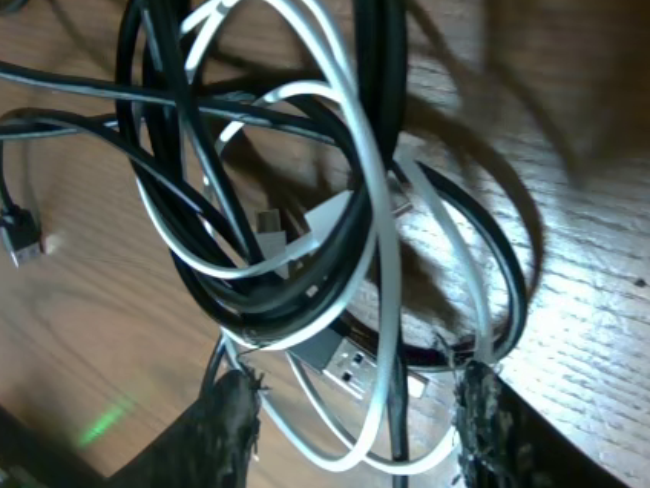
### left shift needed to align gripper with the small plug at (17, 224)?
Yes.

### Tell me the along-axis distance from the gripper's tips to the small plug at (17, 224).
0.133 m.

